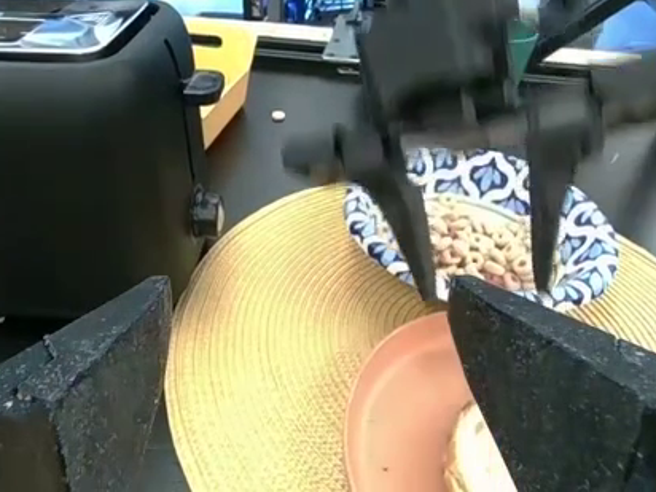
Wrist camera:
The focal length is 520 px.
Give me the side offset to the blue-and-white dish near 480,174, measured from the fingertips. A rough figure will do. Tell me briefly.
For the blue-and-white dish: 169 mm right.
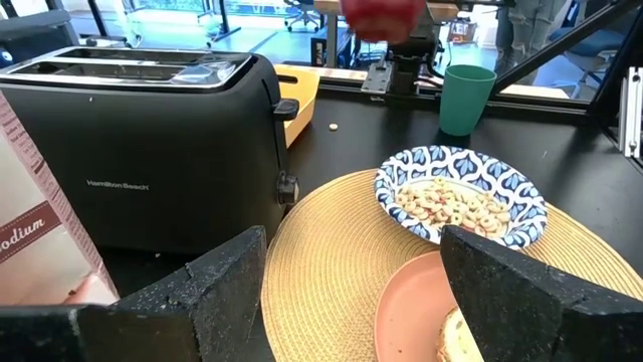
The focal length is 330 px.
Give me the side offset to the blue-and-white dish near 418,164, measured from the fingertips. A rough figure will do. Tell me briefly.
For the blue-and-white dish: 113 mm right.
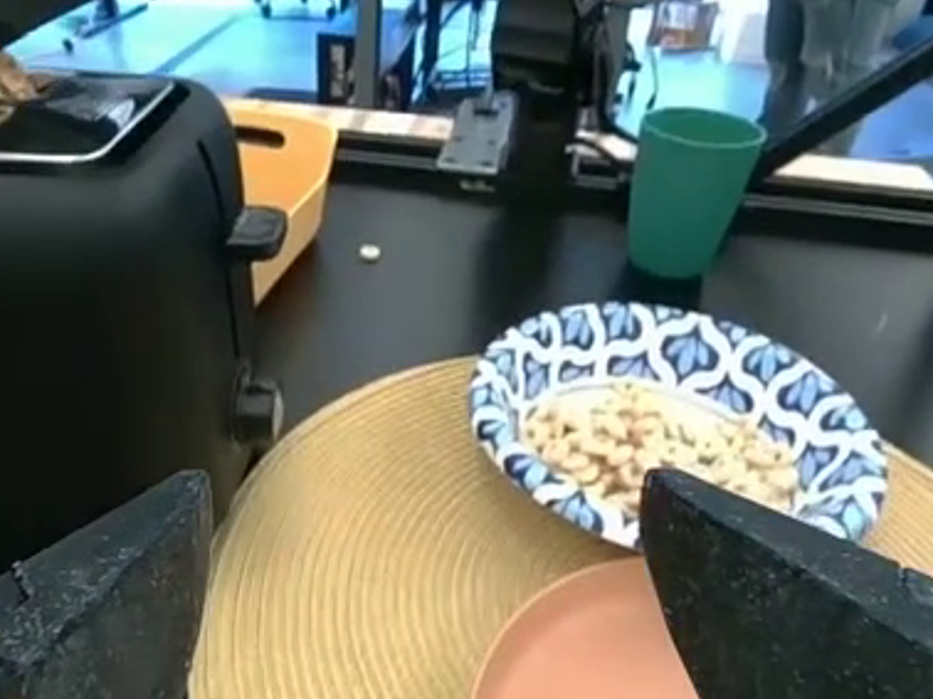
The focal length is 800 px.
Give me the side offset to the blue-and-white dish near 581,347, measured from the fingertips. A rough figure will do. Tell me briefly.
For the blue-and-white dish: 112 mm right.
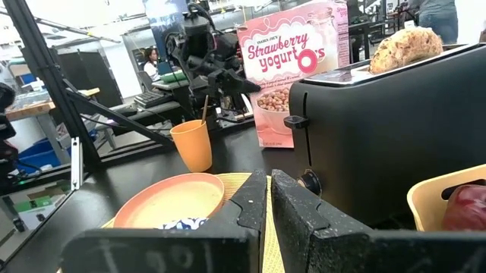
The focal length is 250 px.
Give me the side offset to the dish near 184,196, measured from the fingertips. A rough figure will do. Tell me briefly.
For the dish near 184,196: 131 mm left.
